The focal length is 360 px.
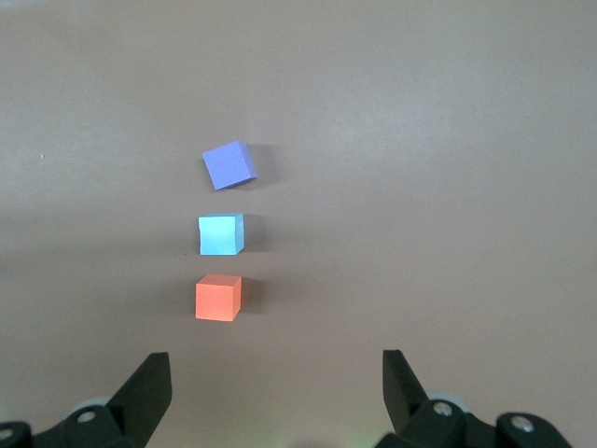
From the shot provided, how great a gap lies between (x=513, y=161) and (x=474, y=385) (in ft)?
1.305

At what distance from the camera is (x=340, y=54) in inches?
22.57

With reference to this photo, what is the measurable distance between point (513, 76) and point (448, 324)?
16.53 inches

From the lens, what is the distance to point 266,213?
62.4cm

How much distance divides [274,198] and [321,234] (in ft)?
0.332

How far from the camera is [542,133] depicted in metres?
0.569

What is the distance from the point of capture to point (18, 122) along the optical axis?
62.9 cm

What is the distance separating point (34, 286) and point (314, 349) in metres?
0.541

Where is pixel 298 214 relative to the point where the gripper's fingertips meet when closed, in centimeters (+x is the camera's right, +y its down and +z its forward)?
(0.8, -7.9, 45.6)

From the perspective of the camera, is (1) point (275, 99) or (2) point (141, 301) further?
(2) point (141, 301)

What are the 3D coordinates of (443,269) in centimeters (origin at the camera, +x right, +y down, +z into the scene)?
(24.4, 7.5, 61.6)

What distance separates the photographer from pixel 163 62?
1.953 feet

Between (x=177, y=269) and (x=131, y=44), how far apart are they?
0.389 meters

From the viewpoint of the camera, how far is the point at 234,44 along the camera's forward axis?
58.3 cm

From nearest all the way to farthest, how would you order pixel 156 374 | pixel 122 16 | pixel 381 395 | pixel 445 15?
1. pixel 156 374
2. pixel 445 15
3. pixel 122 16
4. pixel 381 395

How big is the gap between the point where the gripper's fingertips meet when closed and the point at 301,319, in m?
0.498

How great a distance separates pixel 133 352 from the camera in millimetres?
684

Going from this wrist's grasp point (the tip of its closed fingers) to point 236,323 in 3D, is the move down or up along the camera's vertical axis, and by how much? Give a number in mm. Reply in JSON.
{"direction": "down", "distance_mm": 119}

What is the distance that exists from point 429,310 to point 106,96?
26.27 inches

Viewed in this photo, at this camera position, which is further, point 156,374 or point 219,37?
point 219,37

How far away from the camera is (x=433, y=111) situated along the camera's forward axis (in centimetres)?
57.7

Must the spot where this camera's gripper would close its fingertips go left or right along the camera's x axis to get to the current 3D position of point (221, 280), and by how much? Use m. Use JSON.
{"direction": "left", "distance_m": 0.126}

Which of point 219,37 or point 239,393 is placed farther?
point 239,393

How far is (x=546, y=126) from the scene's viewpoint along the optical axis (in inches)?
22.33

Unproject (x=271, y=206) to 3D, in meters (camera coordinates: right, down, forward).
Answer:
(-0.050, -0.032, 0.621)

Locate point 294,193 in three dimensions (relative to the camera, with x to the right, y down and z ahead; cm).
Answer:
(-1.1, -5.4, 61.5)

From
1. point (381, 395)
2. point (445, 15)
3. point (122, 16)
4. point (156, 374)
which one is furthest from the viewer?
point (381, 395)
